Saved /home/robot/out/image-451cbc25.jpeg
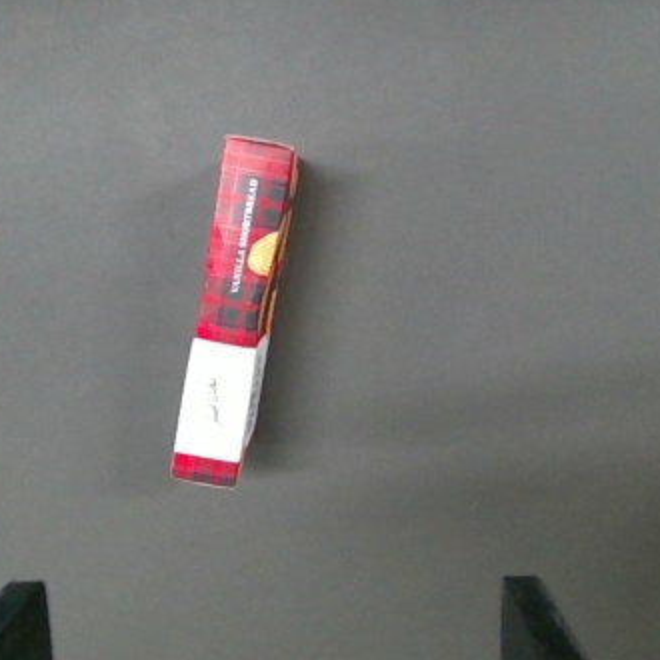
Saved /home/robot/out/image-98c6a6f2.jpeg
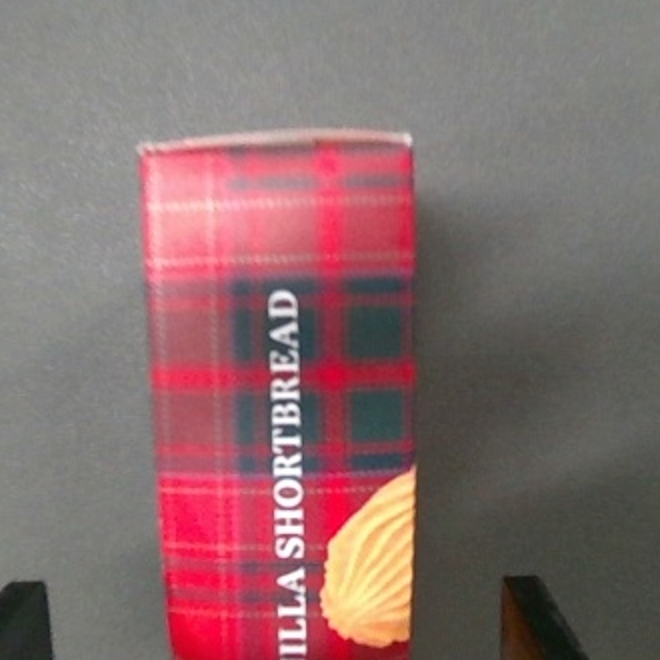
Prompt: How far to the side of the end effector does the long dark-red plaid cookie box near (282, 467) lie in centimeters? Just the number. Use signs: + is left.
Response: -0.5

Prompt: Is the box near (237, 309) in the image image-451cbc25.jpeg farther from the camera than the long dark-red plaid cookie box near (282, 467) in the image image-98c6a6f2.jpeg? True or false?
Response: true

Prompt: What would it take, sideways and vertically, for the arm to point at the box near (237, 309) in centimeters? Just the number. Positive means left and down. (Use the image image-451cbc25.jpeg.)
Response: +4.0, -1.8

